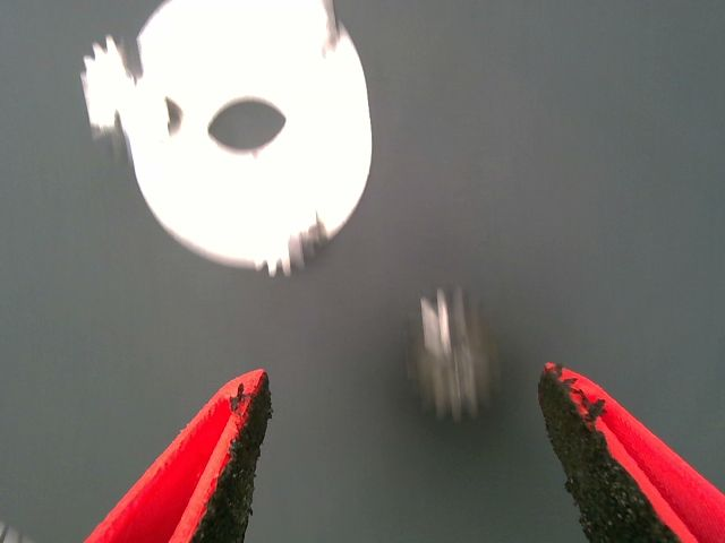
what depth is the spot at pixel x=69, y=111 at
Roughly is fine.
About 24 centimetres

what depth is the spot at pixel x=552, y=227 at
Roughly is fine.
About 24 centimetres

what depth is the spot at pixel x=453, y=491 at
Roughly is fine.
About 25 centimetres

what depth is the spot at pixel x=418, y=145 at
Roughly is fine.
About 24 centimetres

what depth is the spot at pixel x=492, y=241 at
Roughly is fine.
About 24 centimetres

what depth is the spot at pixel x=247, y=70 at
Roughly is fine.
About 23 centimetres

